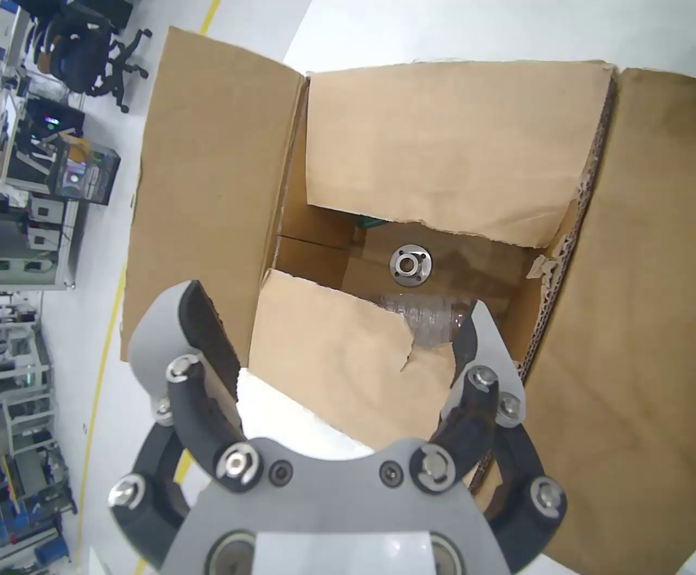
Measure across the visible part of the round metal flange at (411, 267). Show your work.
Actual size ≈ 5.8 cm
Opposite edges: (411, 244), (411, 287)
Size in pixels = 287 − 244 = 43 px
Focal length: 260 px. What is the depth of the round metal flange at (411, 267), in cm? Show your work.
Distance from the camera = focal length × actual size / size in pixels = 260 × 5.8 / 43 = 35.1 cm
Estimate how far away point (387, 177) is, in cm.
22.0
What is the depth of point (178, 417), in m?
0.070
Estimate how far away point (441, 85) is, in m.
0.180
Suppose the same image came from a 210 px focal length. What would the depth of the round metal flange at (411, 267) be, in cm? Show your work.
Distance from the camera = focal length × actual size / size in pixels = 210 × 5.8 / 43 = 28.3 cm
